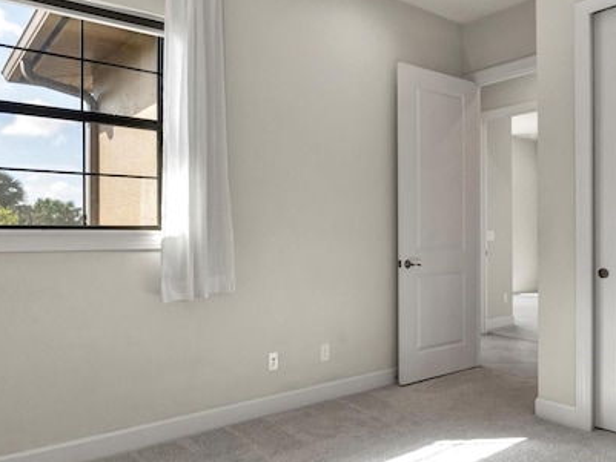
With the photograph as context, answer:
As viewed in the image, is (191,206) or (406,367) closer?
(191,206)

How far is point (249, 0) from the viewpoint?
333 cm

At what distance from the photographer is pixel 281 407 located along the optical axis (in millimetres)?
3416

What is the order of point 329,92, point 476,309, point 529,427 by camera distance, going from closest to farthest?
point 529,427
point 329,92
point 476,309

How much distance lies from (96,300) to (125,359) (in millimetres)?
363

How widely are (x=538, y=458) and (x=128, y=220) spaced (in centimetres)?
249

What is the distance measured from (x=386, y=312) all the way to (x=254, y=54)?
2.06m

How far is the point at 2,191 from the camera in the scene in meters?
2.63

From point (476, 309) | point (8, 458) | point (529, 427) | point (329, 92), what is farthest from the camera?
point (476, 309)

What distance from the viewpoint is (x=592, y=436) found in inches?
116

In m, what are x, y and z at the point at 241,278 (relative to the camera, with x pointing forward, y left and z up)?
(3.28, 0.40, -0.29)

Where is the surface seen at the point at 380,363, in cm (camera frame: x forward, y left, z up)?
(398, -54, -99)

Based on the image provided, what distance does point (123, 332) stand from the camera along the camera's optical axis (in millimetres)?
2861

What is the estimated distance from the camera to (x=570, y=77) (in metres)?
3.14

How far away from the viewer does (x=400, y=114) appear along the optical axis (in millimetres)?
3999

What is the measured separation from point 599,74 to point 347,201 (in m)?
1.71

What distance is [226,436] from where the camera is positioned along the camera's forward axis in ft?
9.89

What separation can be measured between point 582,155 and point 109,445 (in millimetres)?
3035

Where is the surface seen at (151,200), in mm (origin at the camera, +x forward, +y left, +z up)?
(3055, 887, 172)

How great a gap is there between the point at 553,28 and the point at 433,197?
1.43 metres

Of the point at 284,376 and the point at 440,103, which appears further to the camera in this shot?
the point at 440,103

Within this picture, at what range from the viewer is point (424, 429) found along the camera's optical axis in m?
3.10

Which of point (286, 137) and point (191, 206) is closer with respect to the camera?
point (191, 206)
